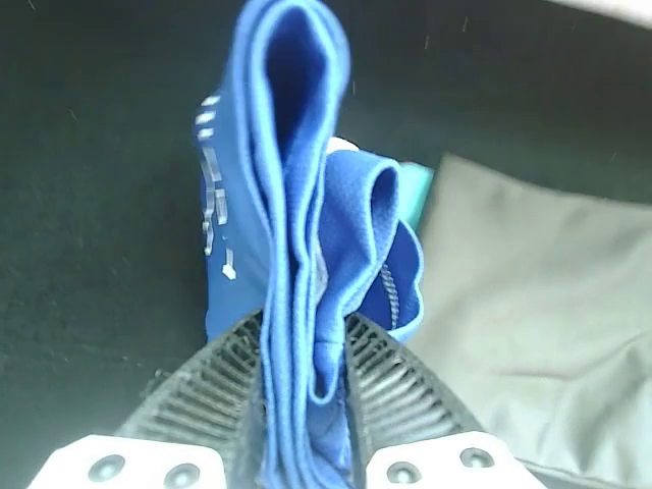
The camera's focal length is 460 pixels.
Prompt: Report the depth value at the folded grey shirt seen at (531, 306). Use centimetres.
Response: Roughly 25.3 centimetres.

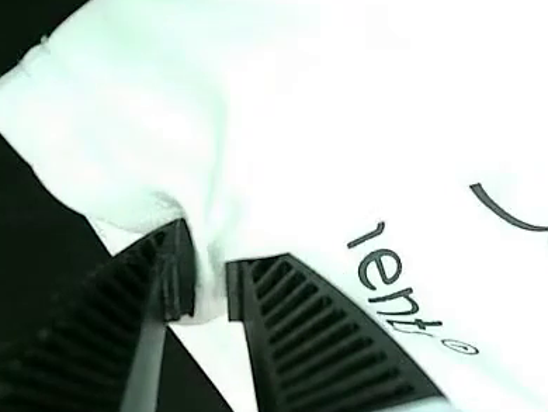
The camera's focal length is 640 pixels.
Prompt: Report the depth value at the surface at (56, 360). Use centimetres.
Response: Roughly 9.0 centimetres.

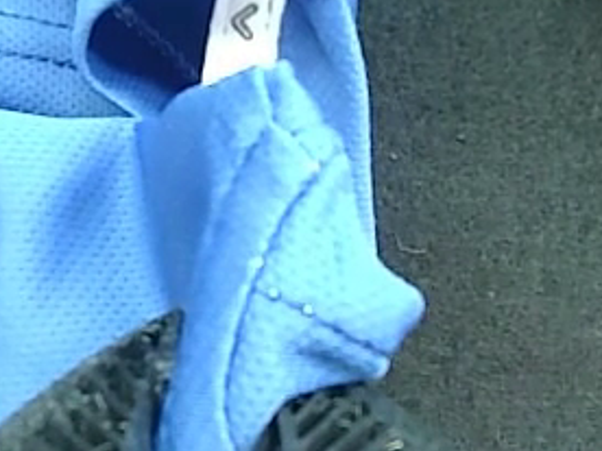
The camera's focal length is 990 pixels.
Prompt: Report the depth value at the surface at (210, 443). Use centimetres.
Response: Roughly 11.6 centimetres.

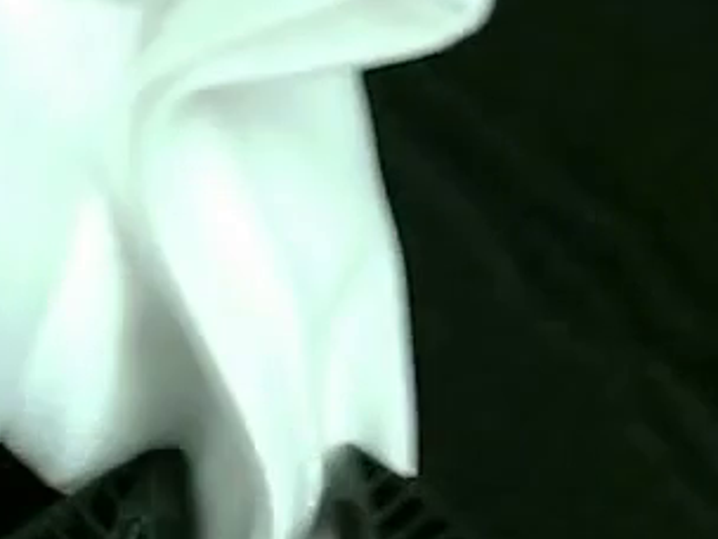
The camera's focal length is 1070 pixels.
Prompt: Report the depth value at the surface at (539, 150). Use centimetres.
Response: Roughly 19.2 centimetres.

